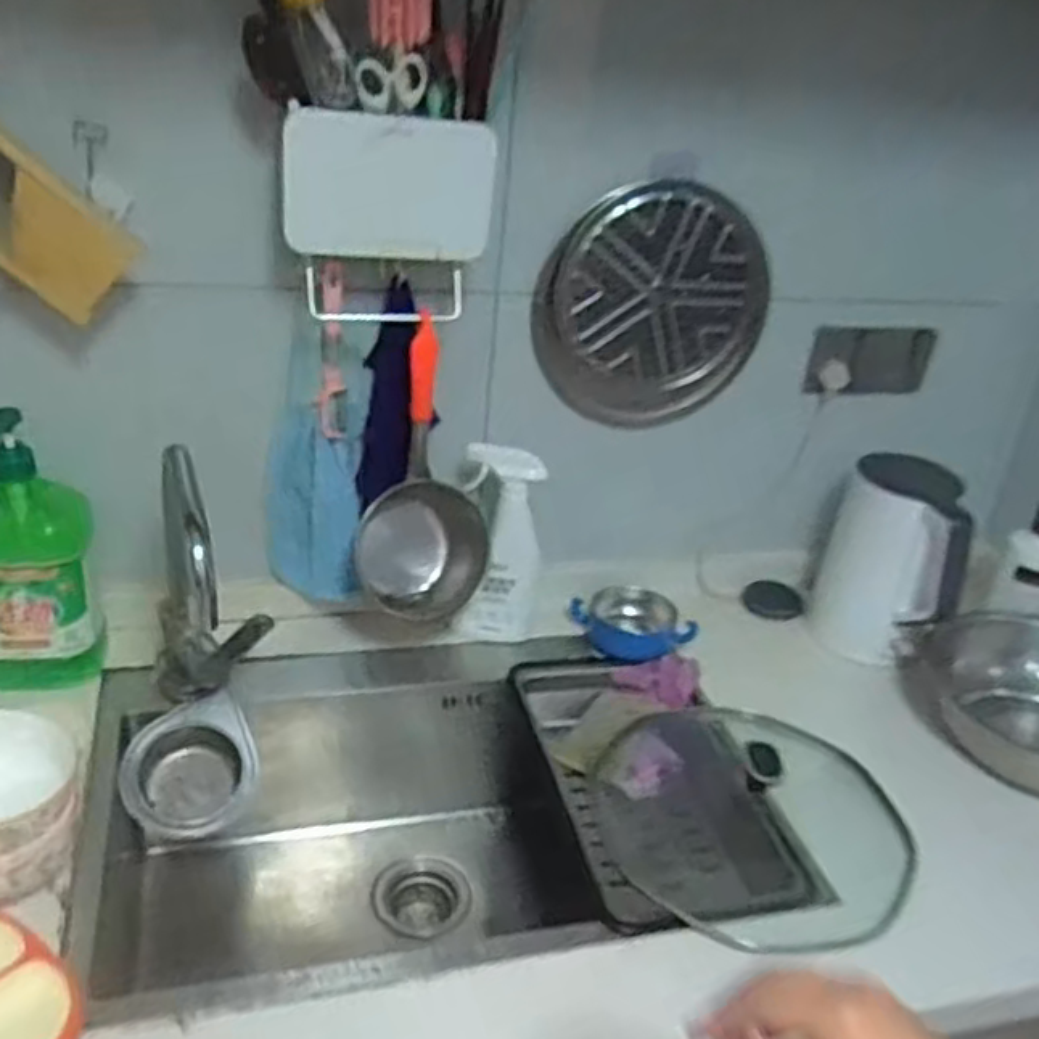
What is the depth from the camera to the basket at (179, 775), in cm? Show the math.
Opposite edges: (189, 700), (189, 841)
True size across the view ≈ 15.1 cm
Apparent size = 841 - 700 = 141 px
Focal length ≈ 990 px
Depth = focal length × true size / apparent size = 990 × 15.1 / 141 = 106.0 cm
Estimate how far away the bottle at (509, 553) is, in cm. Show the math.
Opposite edges: (505, 445), (491, 641)
True size across the view ≈ 23.2 cm
Apparent size = √((505 - 491)² + (641 - 445)²) = 196 px
Depth = focal length × true size / apparent size = 990 × 23.2 / 196 = 117.2 cm
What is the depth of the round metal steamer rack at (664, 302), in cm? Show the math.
Opposite edges: (650, 181), (650, 427)
True size across the view ≈ 28.0 cm
Apparent size = 427 - 181 = 246 px
Depth = focal length × true size / apparent size = 990 × 28.0 / 246 = 112.7 cm
